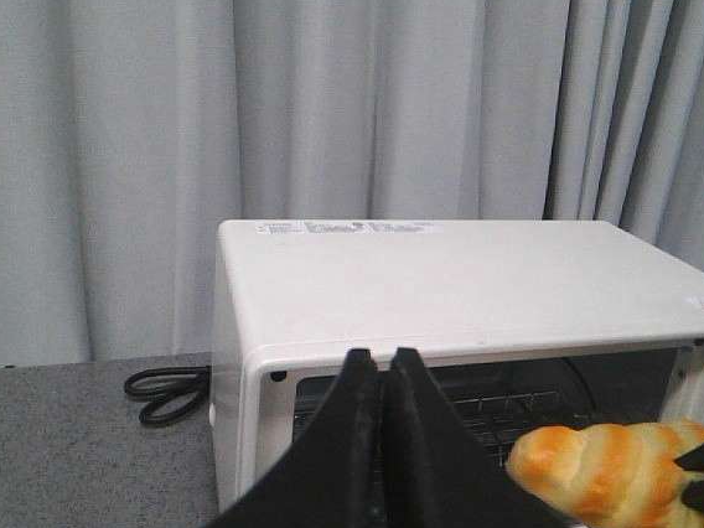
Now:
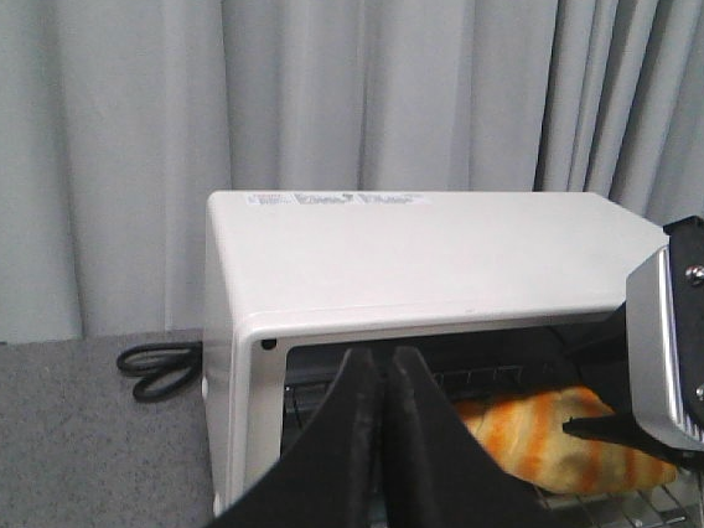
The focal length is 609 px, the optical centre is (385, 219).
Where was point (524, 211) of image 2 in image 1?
[536, 240]
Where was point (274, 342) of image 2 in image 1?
[284, 374]
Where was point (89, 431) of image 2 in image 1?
[95, 457]
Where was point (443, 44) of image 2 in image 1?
[453, 72]
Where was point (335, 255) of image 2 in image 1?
[345, 284]
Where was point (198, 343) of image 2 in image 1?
[206, 368]
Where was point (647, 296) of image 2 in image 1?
moved
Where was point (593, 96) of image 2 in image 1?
[602, 125]
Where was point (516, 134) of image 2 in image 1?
[525, 162]
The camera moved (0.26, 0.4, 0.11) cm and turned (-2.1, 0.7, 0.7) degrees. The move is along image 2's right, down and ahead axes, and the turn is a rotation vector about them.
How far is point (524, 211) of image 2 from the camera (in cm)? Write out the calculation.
In image 1: (536, 240)
Lens distortion: small
Corrected for the turn = (536, 240) rotated by (2.1, -0.7, -0.7) degrees = (528, 216)
Parallax in y = 216 - 211 = 5 px, too small to triangulate
Depth by eye ≈ 49.9 cm
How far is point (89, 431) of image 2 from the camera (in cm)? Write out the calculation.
In image 1: (95, 457)
Lens distortion: small
Corrected for the turn = (95, 457) rotated by (2.1, -0.7, -0.7) degrees = (93, 436)
Parallax in y = 436 - 431 = 5 px, too small to triangulate
Depth by eye ≈ 49.7 cm
